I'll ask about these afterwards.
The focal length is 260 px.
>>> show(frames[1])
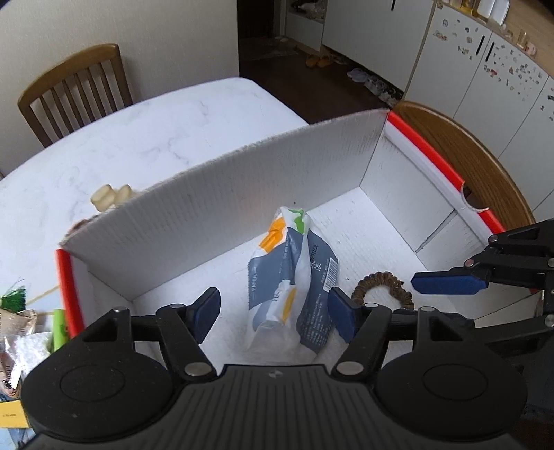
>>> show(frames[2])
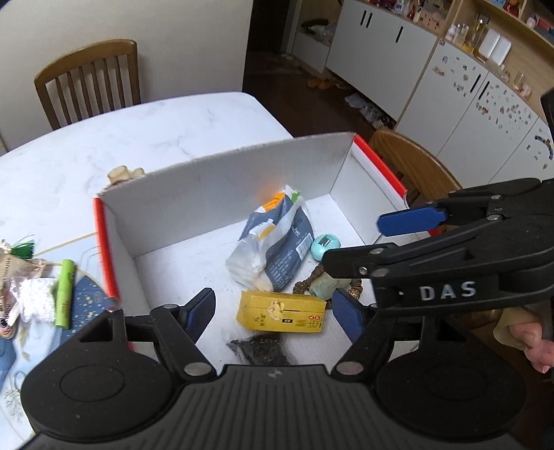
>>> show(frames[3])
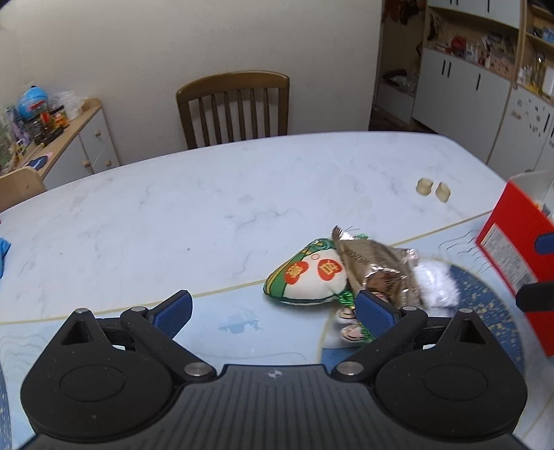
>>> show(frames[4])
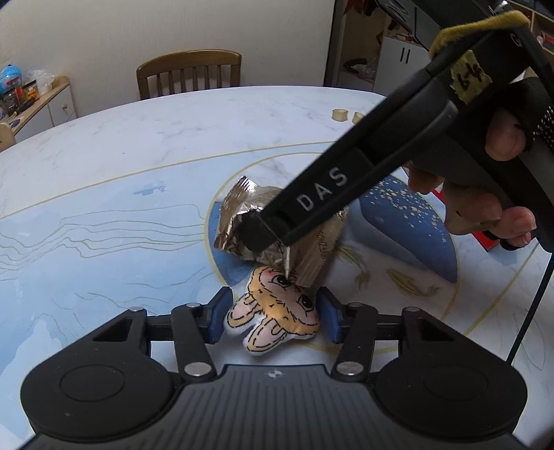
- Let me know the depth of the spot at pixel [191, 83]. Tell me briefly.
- Approximately 0.949 meters.
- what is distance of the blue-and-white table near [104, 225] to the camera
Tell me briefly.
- The blue-and-white table near [104, 225] sits about 0.201 meters away.
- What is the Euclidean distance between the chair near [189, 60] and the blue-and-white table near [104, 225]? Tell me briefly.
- Best guess: 0.949 meters.
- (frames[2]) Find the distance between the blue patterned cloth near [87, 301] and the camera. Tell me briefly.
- It's about 0.220 meters away.
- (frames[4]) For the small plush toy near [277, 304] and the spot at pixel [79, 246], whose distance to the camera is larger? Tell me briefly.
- The spot at pixel [79, 246] is the farther one.
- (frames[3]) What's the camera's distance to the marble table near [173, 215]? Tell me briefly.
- 0.316 meters, roughly.
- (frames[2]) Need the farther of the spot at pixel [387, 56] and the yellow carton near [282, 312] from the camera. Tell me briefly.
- It would be the spot at pixel [387, 56].
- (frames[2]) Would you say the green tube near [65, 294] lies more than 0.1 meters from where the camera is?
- yep
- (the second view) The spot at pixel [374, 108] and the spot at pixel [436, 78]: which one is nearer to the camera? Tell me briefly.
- The spot at pixel [436, 78], it seems.
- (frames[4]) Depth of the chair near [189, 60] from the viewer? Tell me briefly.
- It's about 0.838 meters away.
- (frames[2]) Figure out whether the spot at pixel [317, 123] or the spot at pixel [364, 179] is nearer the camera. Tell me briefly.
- The spot at pixel [364, 179] is closer.
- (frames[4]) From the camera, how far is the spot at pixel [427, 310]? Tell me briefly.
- Roughly 0.166 meters.
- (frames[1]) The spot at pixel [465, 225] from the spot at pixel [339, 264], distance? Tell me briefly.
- ~0.121 meters
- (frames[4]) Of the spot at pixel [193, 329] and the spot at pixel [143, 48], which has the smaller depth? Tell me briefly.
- Looks like the spot at pixel [193, 329].
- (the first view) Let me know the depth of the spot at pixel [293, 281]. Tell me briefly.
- Roughly 0.166 meters from the viewpoint.
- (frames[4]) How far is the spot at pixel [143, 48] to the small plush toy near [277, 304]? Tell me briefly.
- Around 1.135 meters, point to point.
